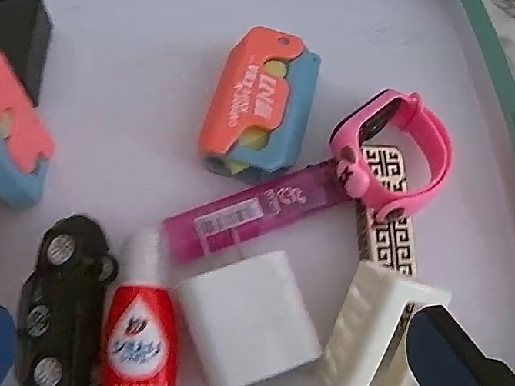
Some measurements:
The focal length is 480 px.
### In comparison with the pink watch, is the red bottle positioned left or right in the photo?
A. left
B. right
A. left

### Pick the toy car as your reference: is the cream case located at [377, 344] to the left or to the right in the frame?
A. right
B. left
A. right

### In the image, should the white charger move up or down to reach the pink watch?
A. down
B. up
B. up

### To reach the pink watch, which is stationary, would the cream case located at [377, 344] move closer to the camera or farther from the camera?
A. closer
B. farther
B. farther

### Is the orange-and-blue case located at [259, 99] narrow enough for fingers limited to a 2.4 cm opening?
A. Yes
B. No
B. No

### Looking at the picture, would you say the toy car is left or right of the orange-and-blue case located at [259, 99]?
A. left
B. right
A. left

